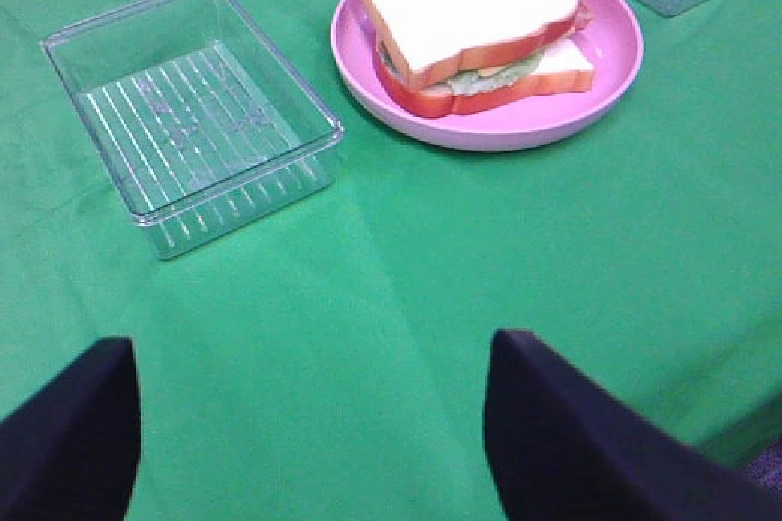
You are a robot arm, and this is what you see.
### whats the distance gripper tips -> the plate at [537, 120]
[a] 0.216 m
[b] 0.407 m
[b] 0.407 m

